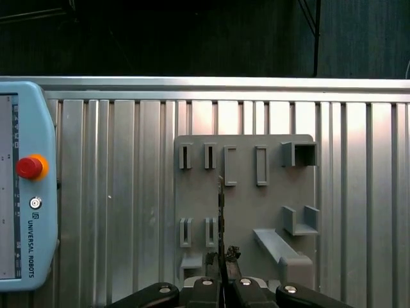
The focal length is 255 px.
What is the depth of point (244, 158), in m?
0.379
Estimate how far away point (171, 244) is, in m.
0.383
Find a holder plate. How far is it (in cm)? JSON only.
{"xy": [247, 193], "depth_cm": 37.8}
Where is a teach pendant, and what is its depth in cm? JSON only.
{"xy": [22, 205], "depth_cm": 35.0}
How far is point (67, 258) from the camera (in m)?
0.383
